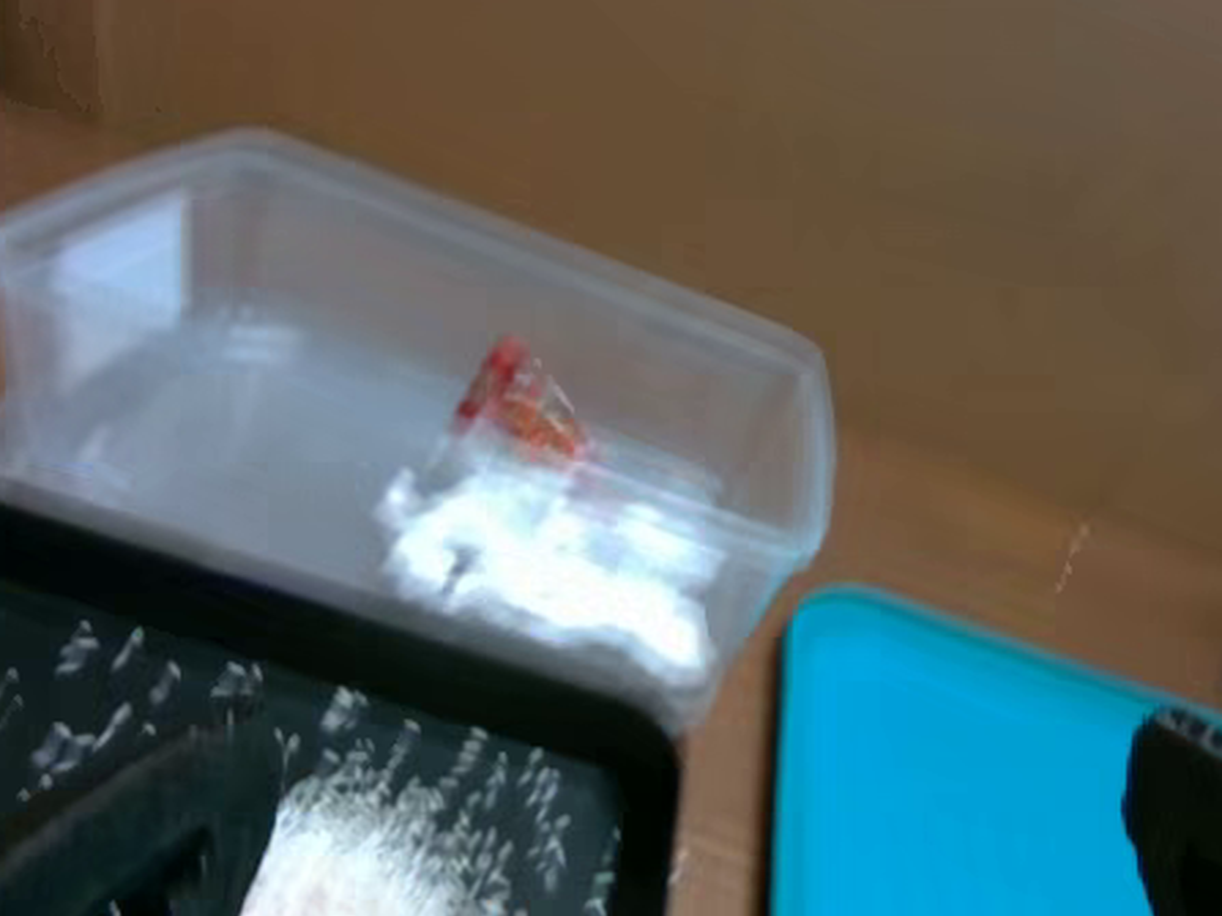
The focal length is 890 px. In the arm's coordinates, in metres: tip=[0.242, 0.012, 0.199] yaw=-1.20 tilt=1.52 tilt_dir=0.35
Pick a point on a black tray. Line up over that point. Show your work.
Black tray: at (53, 591)
Where the gripper would land: below the image
Error right in the image ≈ -0.168 m
Error up in the image ≈ 0.172 m
Image right, in the arm's axes = (cos(yaw), sin(yaw)) = (cos(-1.20), sin(-1.20)) = (0.362, -0.932)
Image up, in the arm's axes = (-sin(yaw), cos(yaw)) = (0.932, 0.362)
Move = error right * image right + error up * image up = -0.168 * (0.362, -0.932) + 0.172 * (0.932, 0.362) = (0.099, 0.219) m
New position = tip + move = (0.242, 0.012) + (0.099, 0.219) = (0.341, 0.231) m
Length of the move = sqrt(0.099^2 + 0.219^2) = 0.240 m
Lined up before moving (within 0.02 m)? 0.240 >= 0.02, so no
